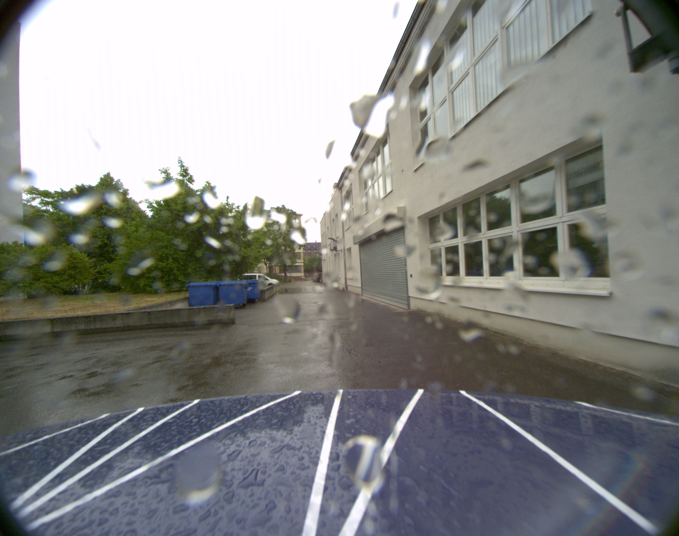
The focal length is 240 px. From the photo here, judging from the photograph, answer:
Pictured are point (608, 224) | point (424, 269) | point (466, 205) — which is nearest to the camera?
point (608, 224)

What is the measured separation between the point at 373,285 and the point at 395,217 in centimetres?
497

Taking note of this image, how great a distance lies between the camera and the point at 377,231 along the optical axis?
10299mm

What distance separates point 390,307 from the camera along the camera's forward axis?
10.1 meters

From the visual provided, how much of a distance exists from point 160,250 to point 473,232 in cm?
1637

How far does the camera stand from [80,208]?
23.8 metres

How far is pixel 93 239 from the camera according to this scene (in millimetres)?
23356

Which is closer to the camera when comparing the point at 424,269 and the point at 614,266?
the point at 614,266

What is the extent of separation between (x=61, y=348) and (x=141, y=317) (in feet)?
5.40

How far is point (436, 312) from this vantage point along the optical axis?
6.94 metres

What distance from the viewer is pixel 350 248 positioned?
18101mm

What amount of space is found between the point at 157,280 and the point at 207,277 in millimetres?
2719

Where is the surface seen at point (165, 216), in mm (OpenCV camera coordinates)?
(-10086, -3109, 13746)

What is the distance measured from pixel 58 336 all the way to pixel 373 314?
28.7ft

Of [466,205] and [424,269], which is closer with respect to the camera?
[466,205]

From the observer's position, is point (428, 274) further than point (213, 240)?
No

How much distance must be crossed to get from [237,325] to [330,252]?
64.1 feet

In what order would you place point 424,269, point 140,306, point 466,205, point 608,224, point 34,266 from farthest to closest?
point 34,266, point 140,306, point 424,269, point 466,205, point 608,224

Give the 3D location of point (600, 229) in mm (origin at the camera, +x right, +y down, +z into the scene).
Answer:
(3305, -518, 3041)

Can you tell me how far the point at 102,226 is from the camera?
2434 cm

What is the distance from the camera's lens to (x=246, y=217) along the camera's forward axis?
18905mm

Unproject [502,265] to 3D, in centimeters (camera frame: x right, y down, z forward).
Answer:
(604, -21, 893)

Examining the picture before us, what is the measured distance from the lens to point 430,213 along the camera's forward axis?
23.1ft
